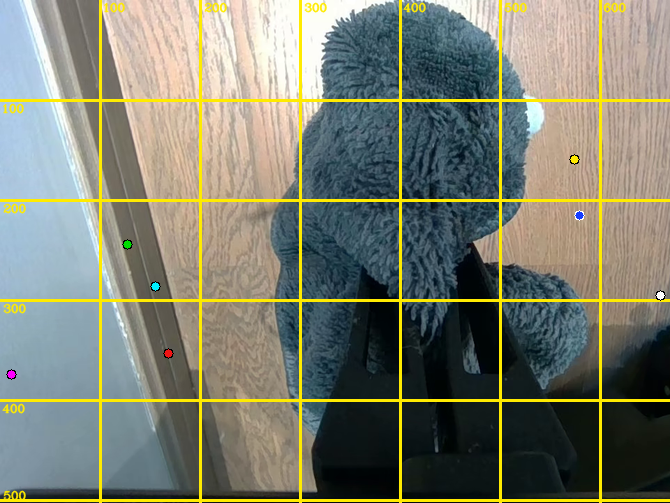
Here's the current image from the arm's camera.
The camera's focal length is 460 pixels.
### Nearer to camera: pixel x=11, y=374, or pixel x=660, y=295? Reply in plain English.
Closer: pixel x=11, y=374

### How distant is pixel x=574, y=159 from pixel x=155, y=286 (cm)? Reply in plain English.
48.3 centimetres

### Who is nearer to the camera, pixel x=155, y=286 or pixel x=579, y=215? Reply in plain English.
That would be pixel x=579, y=215.

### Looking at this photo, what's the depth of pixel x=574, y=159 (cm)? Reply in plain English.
Depth: 45.4 centimetres.

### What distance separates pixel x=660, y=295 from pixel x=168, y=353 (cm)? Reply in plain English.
Close to 59.7 centimetres.

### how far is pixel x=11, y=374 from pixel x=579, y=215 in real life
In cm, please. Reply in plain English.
54.9 centimetres or so.

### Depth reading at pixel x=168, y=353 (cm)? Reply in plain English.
It's 58.2 centimetres away.

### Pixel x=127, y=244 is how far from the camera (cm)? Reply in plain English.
49.7 centimetres, roughly.

